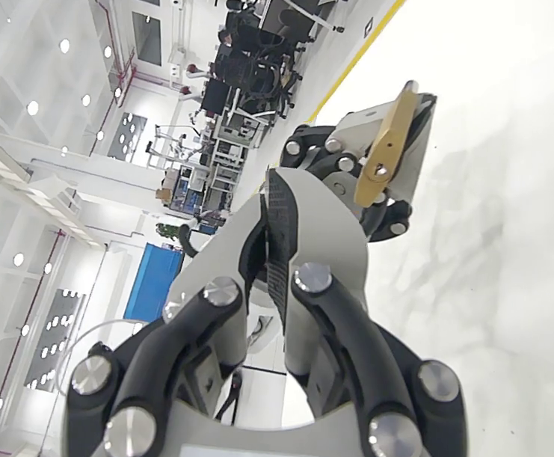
1. what is the distance from camera to the spot at pixel x=54, y=348 minus the distance to the spot at pixel x=437, y=90
Report lengths in cm.
547.1 cm
2. From the camera's point of view, is the spot at pixel x=102, y=310 more than 1000 cm away?
no
3. Is the spot at pixel x=536, y=82 nearer the camera than the spot at pixel x=378, y=41, or is it the reverse?
the spot at pixel x=536, y=82
